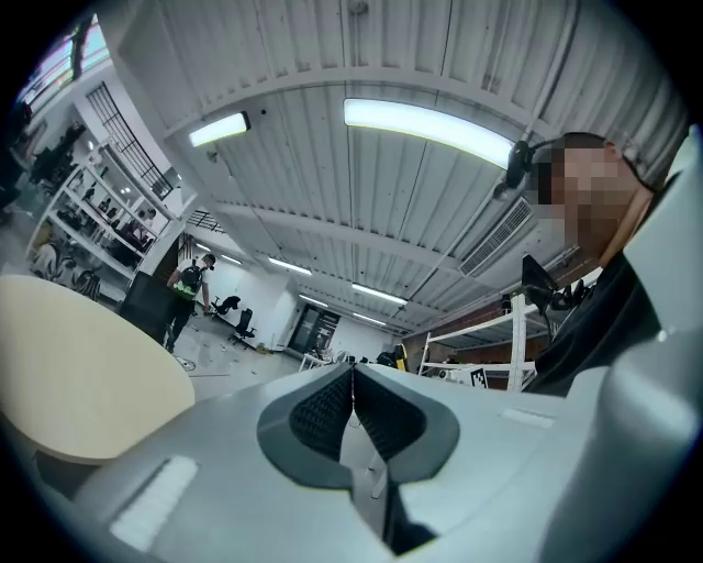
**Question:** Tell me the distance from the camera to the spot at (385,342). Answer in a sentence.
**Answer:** Relative to the camera, the spot at (385,342) sits at a depth of 15.9 ft.

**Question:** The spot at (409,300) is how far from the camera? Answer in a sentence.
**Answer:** The estimated depth of the spot at (409,300) from the camera is 13.0 ft.

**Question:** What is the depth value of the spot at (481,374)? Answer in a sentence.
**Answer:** From the look of it, the spot at (481,374) is 0.9 ft from the camera.

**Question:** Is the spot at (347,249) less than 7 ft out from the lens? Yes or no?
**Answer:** No.

